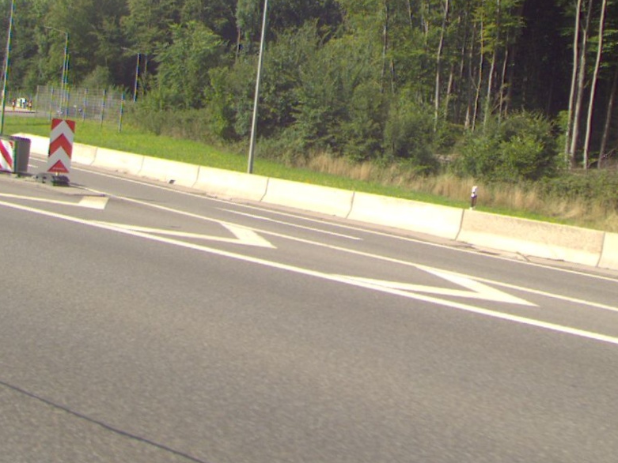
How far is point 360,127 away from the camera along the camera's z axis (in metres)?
39.5

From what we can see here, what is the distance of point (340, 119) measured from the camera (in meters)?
42.1

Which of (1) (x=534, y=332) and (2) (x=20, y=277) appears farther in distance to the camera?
(1) (x=534, y=332)

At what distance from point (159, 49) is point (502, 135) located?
112 feet

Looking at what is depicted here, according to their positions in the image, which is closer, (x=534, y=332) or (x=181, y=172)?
(x=534, y=332)

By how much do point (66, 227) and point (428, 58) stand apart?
5786 centimetres

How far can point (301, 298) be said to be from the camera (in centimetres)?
847

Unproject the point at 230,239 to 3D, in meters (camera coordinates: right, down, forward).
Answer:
(-1.29, 0.11, 13.03)

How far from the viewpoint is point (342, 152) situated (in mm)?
41253

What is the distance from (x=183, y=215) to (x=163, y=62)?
4800cm

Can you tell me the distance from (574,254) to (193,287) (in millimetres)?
10951

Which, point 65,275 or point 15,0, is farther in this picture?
point 15,0

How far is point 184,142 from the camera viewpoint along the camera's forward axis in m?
47.2

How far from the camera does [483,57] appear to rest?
65470 millimetres

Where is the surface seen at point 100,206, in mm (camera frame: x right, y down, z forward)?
(-4114, -496, 15710)

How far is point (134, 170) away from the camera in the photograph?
94.9 ft

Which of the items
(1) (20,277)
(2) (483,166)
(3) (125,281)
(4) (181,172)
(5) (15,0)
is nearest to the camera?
(1) (20,277)

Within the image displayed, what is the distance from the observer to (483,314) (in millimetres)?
8863

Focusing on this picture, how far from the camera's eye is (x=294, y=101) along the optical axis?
4443cm

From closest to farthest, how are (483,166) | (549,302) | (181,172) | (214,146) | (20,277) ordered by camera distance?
(20,277) < (549,302) < (181,172) < (483,166) < (214,146)

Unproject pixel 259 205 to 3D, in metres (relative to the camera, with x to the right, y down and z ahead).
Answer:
(-1.42, -0.72, 22.59)

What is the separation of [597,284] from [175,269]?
7.76 meters

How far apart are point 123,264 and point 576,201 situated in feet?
86.5
